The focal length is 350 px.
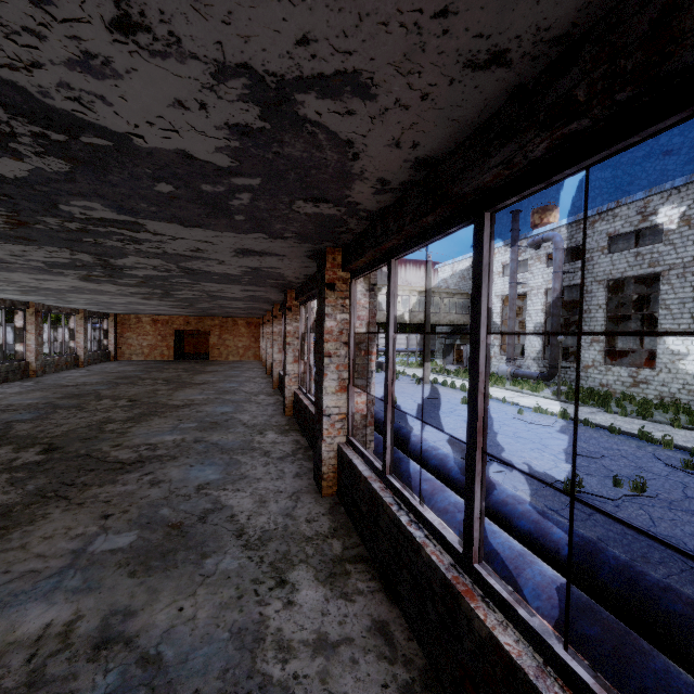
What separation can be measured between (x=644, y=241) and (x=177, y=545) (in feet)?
124

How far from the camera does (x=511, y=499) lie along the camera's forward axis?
439 cm

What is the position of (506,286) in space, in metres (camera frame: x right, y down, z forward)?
(13.28, -5.00, 28.81)

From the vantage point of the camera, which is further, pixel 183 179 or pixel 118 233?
pixel 118 233

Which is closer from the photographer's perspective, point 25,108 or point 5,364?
point 25,108

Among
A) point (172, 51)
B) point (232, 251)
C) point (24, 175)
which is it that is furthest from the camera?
point (232, 251)

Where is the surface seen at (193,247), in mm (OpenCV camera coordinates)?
(-2014, -1302, 4555)

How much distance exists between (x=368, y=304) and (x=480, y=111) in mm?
2950

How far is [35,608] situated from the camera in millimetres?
2607

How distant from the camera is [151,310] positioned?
1925 cm

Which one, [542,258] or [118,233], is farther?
[542,258]

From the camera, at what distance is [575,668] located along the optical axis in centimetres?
138

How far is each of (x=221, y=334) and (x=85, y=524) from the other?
76.1 feet

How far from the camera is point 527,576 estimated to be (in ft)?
9.86

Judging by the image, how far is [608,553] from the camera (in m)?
3.29

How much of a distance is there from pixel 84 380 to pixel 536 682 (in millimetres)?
17395

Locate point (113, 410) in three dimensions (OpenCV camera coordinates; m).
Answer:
(-6.10, 1.66, 9.06)

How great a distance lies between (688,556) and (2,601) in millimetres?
8439

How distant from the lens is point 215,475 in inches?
201

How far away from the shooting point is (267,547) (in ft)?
11.2

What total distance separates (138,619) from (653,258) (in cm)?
2477

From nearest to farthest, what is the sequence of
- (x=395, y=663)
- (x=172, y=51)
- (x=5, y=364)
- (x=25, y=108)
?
1. (x=172, y=51)
2. (x=25, y=108)
3. (x=395, y=663)
4. (x=5, y=364)

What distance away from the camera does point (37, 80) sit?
1539 millimetres
